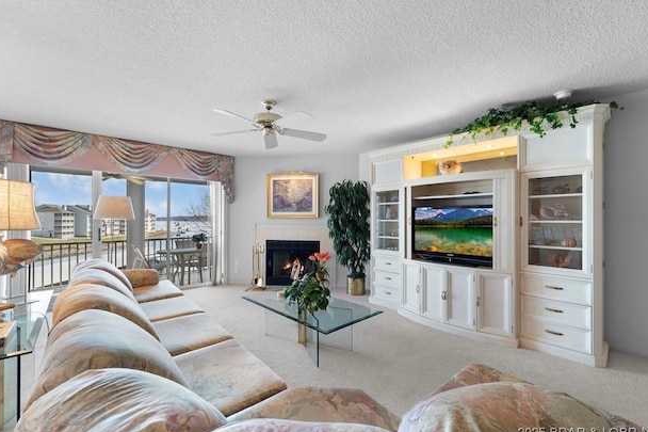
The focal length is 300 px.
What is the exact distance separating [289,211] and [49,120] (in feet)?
10.7

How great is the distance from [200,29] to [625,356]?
13.5 ft

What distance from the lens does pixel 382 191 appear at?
13.8ft

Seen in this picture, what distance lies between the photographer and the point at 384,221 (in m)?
4.27

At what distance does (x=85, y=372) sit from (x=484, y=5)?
2190 mm

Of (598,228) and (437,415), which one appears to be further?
(598,228)

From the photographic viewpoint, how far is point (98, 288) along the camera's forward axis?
173 centimetres

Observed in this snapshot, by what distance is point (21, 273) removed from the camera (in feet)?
11.7

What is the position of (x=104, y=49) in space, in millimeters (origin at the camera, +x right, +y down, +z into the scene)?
(-1396, -1060, 1962)

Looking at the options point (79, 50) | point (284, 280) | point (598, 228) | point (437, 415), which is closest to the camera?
point (437, 415)

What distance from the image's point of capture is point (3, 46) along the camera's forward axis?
1.92 m

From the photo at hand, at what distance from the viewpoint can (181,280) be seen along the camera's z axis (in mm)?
5197

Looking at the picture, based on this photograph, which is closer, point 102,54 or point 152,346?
point 152,346

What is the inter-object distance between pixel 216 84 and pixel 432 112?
2068 millimetres

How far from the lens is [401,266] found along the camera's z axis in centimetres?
384

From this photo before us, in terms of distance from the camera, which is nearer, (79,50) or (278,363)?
(79,50)

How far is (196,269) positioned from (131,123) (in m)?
2.77

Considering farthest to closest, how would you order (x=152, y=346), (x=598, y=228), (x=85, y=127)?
(x=85, y=127) > (x=598, y=228) > (x=152, y=346)

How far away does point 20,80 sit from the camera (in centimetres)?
241

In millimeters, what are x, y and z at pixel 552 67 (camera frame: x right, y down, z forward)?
(1640, -1060, 2140)

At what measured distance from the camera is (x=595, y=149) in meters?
2.45

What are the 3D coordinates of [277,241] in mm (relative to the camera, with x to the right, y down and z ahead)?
(-816, 457, 5364)

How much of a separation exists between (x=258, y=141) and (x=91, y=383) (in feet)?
12.9
